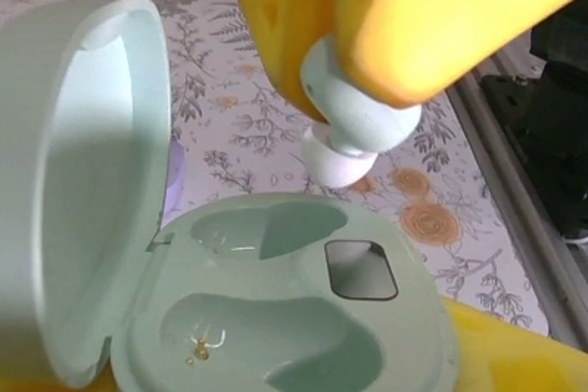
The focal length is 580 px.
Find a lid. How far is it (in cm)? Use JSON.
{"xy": [77, 217], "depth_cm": 7.2}
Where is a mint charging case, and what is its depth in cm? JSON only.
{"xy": [274, 335], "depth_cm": 6.9}
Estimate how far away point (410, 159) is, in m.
0.43
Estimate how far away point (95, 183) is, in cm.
7.9
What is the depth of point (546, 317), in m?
0.32
